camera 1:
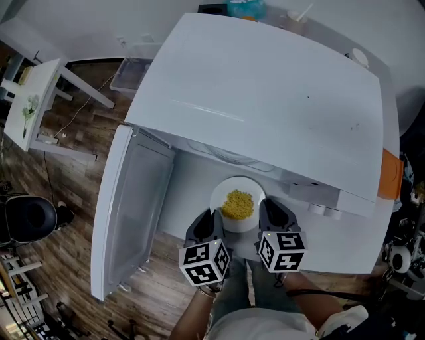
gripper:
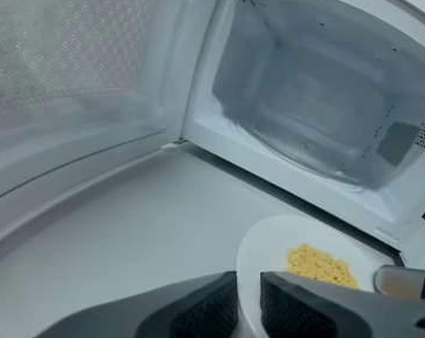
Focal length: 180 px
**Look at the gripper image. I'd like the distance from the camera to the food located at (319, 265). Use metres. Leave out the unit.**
0.11

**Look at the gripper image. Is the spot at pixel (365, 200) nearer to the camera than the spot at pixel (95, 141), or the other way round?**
spot at pixel (95, 141)

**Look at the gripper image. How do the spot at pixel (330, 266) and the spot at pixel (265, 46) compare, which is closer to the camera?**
spot at pixel (330, 266)

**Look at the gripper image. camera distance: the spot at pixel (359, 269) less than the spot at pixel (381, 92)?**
yes

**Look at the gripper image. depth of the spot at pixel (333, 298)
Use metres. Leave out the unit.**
0.05

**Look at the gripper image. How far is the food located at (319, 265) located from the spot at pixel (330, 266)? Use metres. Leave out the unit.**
0.01

